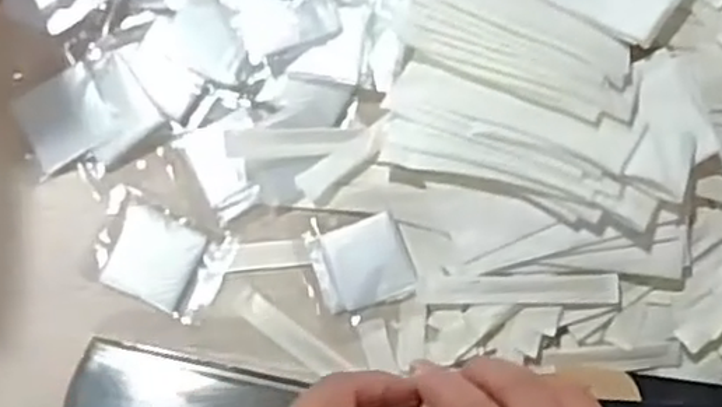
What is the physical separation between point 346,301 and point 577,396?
11.9cm

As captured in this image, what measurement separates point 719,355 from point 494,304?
0.351 ft

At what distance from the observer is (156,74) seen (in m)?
0.43

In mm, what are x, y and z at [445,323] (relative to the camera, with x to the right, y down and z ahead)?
(39, 56, 412)

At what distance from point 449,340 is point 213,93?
0.16 metres

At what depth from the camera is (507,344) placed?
0.41 meters

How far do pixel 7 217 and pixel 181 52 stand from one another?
11.2 cm

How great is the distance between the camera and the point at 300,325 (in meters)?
0.42

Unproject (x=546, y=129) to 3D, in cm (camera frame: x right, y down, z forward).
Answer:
(8.3, -3.3, 40.2)

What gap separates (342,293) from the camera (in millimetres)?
419

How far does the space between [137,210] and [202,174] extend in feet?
0.11

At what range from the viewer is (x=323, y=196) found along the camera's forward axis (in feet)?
1.39

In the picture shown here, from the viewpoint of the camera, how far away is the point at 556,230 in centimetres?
40.7

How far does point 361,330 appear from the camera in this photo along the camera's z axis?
415 millimetres

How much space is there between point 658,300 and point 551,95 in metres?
0.11

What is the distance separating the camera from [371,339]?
0.41m

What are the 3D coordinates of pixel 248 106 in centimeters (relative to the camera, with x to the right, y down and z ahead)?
(-5.4, -4.6, 43.1)

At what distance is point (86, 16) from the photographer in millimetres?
423
